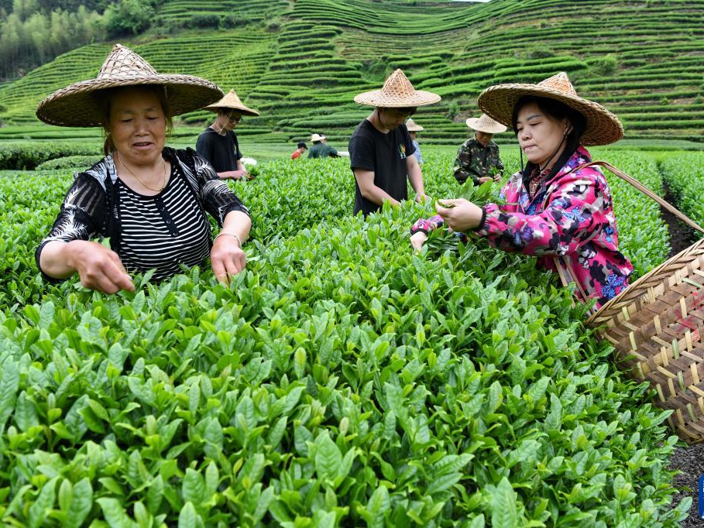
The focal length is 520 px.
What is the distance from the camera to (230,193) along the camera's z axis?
272cm

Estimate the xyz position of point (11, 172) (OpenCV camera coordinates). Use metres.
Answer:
(-8.87, -2.39, 13.74)

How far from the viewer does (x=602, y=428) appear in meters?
1.70

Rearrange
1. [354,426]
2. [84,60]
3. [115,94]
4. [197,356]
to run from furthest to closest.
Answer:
[84,60] > [115,94] > [197,356] > [354,426]

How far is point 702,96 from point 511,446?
147 ft

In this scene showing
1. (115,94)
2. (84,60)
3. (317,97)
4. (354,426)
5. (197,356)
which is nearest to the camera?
(354,426)

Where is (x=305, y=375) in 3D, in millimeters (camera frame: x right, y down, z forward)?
(-147, 352, 1662)

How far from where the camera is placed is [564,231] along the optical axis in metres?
2.15

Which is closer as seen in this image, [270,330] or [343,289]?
[270,330]

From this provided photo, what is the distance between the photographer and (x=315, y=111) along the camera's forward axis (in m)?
44.3

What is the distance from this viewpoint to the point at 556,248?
2.17 m

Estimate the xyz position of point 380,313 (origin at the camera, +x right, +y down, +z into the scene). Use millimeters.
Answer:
(110, 191, 2003)

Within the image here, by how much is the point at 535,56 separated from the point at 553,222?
50434 millimetres

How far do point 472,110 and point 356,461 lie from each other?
42046 mm

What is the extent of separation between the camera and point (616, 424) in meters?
1.72

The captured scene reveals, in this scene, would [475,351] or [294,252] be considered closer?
[475,351]

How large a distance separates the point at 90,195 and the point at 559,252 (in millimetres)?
2066

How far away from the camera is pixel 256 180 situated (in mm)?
6863

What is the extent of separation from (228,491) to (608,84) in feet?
155

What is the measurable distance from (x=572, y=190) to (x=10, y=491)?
2156 millimetres

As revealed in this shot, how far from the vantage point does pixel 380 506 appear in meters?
1.15

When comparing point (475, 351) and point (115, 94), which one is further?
point (115, 94)

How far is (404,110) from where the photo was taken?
14.7 feet
